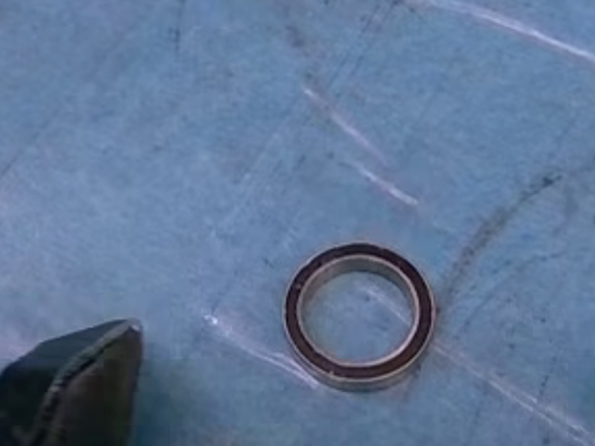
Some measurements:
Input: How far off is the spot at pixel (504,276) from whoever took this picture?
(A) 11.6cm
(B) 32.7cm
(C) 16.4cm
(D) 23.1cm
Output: (A)
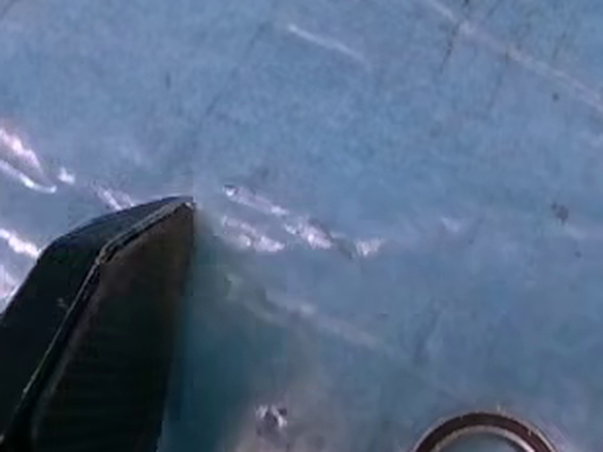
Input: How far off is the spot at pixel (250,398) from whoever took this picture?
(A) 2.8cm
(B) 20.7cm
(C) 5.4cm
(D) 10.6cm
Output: (D)
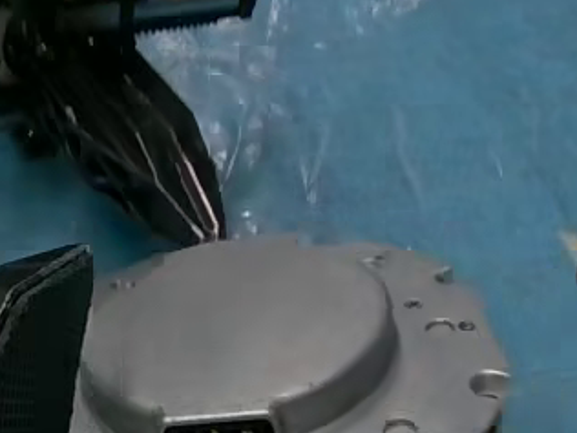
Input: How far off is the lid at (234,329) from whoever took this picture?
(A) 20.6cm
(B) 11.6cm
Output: (B)
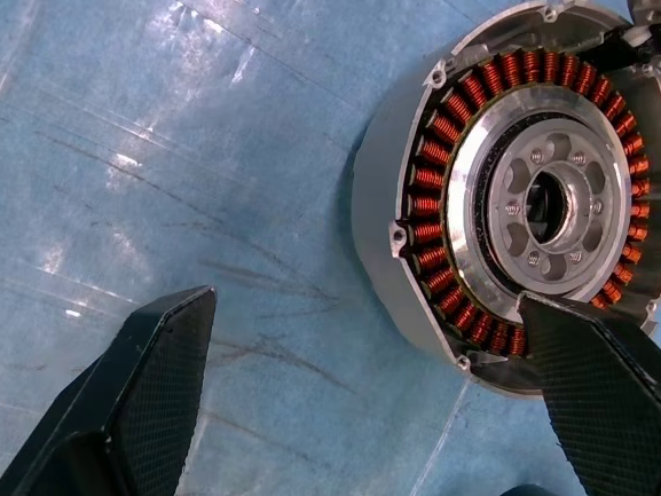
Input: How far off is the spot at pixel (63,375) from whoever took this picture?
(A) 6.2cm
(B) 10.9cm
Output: (B)
